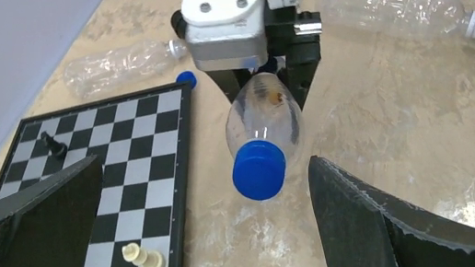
<question>In a depth map coloured red for near and blue for far, would the blue bottle cap at [260, 162] be redder than the round blue plastic screw cap at [186, 76]?</question>
<answer>yes</answer>
<question>Turn the image upside down: which of the blue bottle cap at [260, 162] or the round blue plastic screw cap at [186, 76] would now appear lower?</question>
<answer>the round blue plastic screw cap</answer>
<question>If the gripper traveled in a straight line from the camera to each object, which trip would be longer, the round blue plastic screw cap at [186, 76] or the blue bottle cap at [260, 162]?</question>
<answer>the round blue plastic screw cap</answer>
<question>In image terms, which way, left or right, should the gripper shift to go from the round blue plastic screw cap at [186, 76] over to the blue bottle cap at [260, 162]?</question>
<answer>right</answer>
<question>After a left-right flip of the image, is the round blue plastic screw cap at [186, 76] to the left or right of the blue bottle cap at [260, 162]?</question>
<answer>right</answer>
<question>Trimming the picture strip by strip from its top, does the round blue plastic screw cap at [186, 76] survive longer than the blue bottle cap at [260, 162]?</question>
<answer>no</answer>
